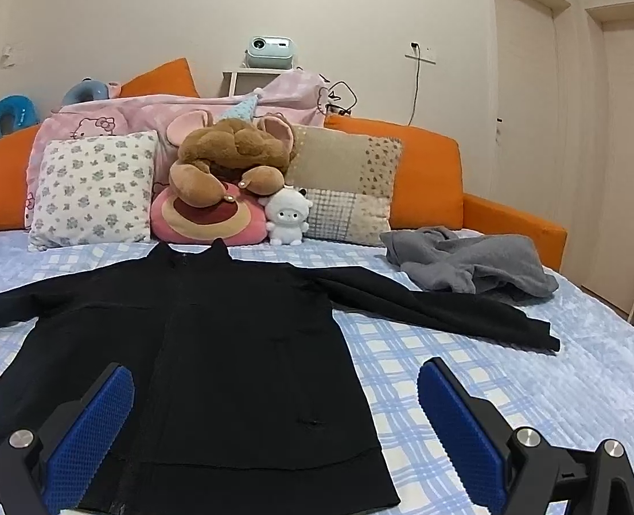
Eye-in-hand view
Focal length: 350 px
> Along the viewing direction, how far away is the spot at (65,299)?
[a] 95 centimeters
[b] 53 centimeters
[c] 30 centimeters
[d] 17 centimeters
[b] 53 centimeters
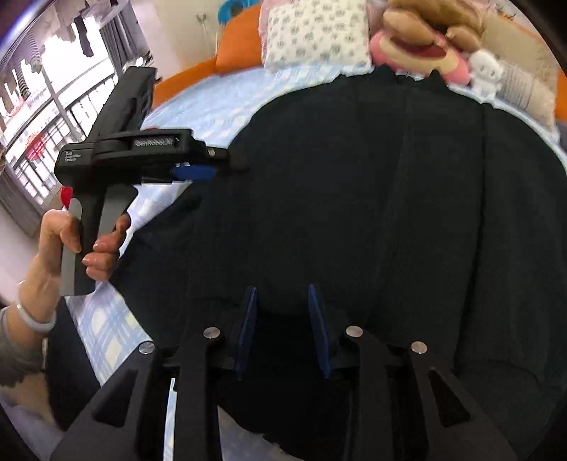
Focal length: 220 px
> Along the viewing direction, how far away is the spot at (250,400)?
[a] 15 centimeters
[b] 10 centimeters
[b] 10 centimeters
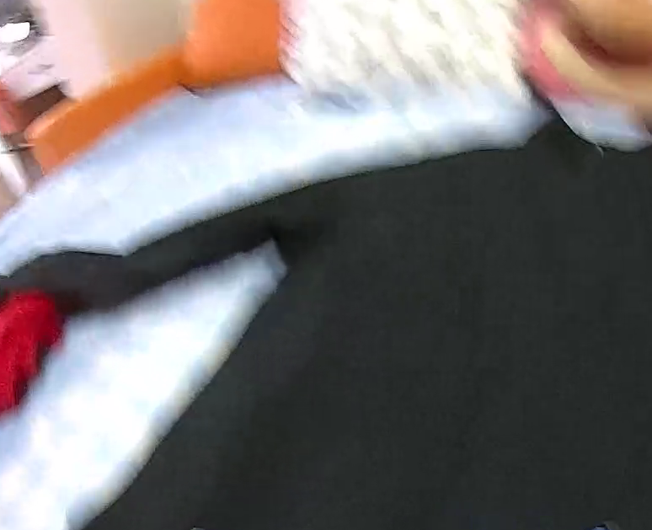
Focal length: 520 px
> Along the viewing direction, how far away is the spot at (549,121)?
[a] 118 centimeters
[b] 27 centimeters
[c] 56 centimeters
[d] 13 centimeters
[c] 56 centimeters
